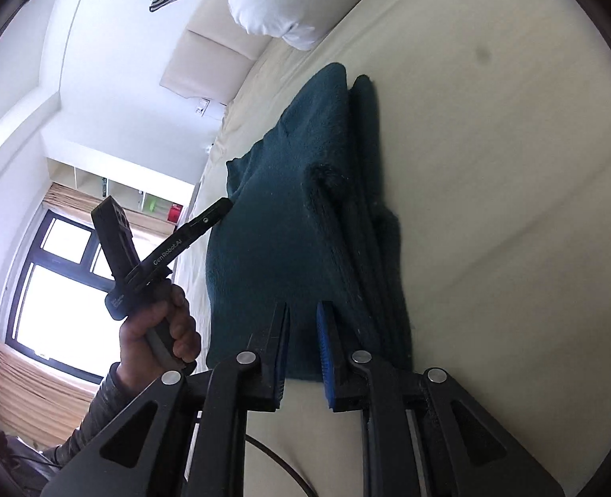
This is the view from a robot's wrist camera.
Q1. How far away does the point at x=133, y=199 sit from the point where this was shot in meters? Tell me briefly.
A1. That's 1.998 m.

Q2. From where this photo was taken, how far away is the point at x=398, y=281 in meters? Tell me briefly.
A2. The camera is 0.108 m from the point at x=398, y=281.

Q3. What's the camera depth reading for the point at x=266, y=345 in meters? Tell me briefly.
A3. Depth: 0.085 m.

